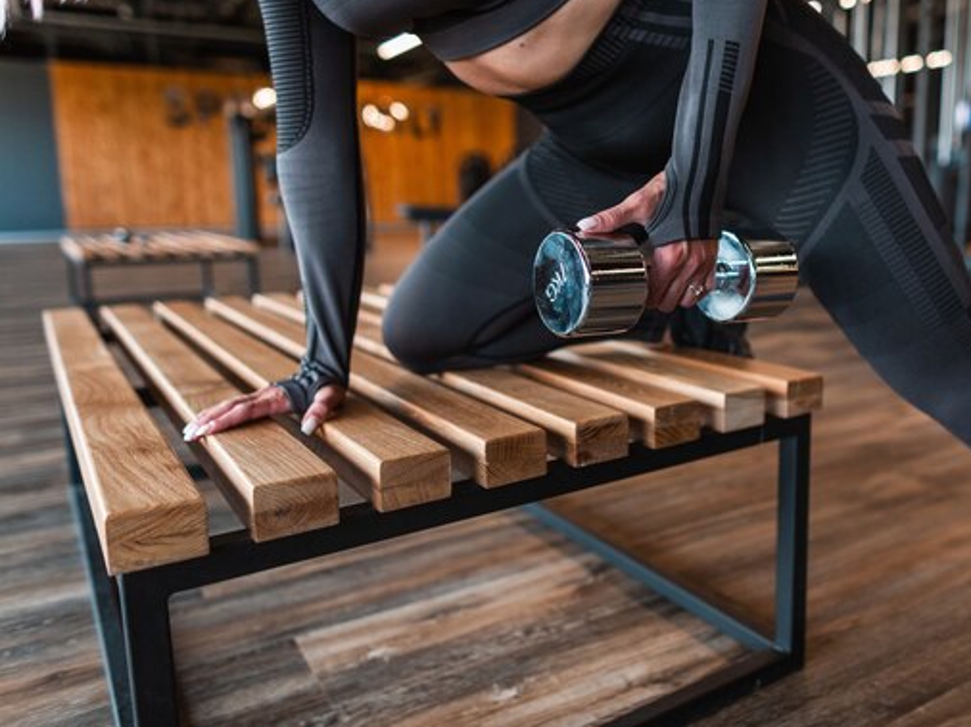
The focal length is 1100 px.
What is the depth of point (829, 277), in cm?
126.9
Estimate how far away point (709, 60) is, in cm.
109.8
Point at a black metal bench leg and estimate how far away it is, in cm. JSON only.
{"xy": [791, 543], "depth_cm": 140.3}
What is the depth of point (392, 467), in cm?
108.8
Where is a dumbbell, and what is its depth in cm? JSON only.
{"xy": [622, 290], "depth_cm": 104.3}
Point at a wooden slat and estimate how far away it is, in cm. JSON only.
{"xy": [417, 401], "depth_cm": 130.5}
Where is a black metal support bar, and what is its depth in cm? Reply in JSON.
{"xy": [653, 578], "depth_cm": 165.5}
